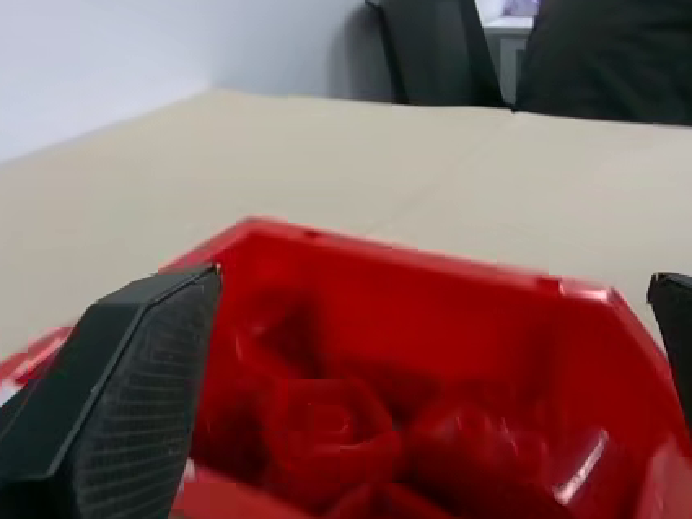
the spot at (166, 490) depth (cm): 8
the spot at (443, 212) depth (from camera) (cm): 46
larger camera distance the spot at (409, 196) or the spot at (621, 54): spot at (621, 54)
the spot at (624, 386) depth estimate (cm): 19
